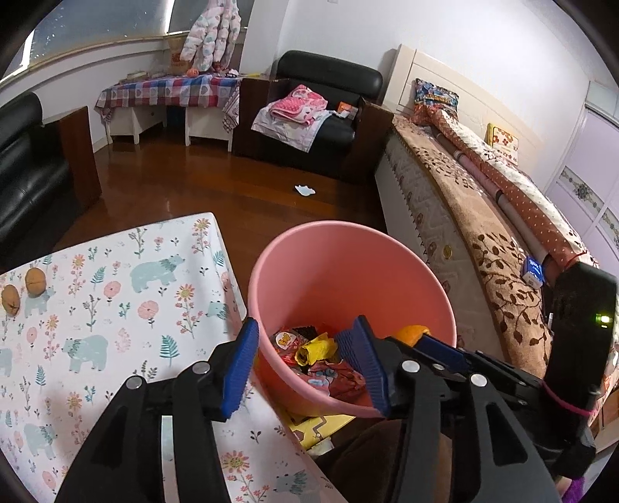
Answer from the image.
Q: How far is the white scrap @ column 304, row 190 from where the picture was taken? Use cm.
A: The white scrap @ column 304, row 190 sits about 128.4 centimeters away.
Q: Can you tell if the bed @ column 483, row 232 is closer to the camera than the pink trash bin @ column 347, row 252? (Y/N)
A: N
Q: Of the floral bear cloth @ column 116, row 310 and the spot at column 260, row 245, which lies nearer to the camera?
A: The floral bear cloth @ column 116, row 310, I think.
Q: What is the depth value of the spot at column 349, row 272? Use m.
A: 0.334 meters or so.
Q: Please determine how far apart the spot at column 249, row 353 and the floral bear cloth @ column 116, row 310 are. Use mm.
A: Close to 185 millimeters.
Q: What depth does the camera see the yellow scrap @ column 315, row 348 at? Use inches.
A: That's 12.6 inches.
